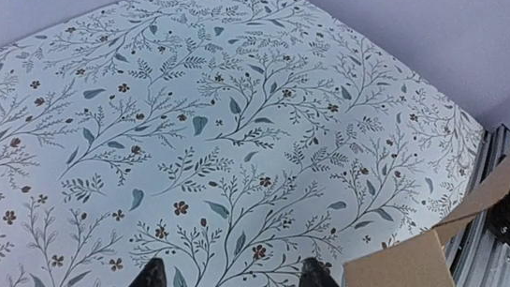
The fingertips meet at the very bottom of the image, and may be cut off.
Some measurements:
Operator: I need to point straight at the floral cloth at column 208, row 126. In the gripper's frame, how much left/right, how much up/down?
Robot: Left by 34 mm; down by 107 mm.
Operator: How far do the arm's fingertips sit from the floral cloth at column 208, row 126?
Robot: Approx. 328 mm.
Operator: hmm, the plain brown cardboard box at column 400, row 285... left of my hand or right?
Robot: Right.
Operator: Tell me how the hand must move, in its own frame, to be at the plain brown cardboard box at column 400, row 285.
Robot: Right by 91 mm; down by 59 mm; forward by 25 mm.
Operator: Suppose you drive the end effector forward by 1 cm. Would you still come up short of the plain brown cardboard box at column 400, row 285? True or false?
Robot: True.
